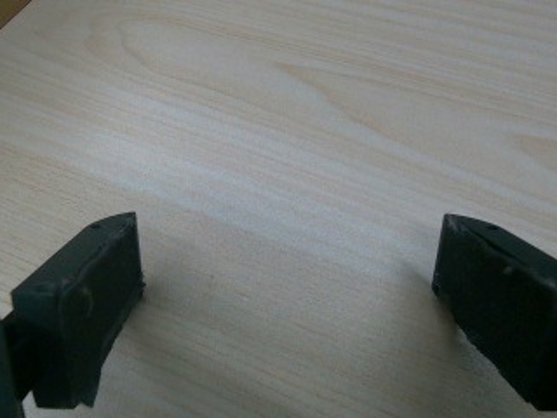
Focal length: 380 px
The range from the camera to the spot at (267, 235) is 11.0 cm.
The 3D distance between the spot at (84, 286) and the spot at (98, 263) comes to 0.6 cm.
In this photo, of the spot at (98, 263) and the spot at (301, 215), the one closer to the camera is the spot at (98, 263).
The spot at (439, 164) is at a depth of 12.5 cm.
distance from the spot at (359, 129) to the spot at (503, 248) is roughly 6.9 cm
